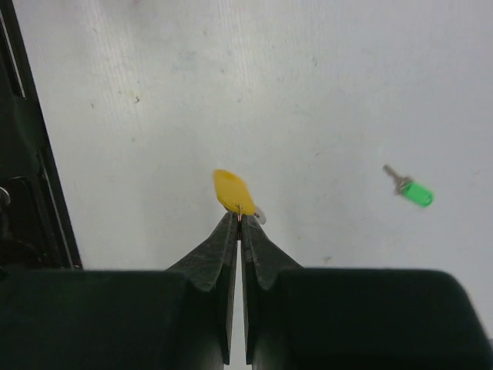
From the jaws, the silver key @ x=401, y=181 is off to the right as seen in the photo.
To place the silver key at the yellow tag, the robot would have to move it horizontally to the left in the image.
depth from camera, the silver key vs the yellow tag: farther
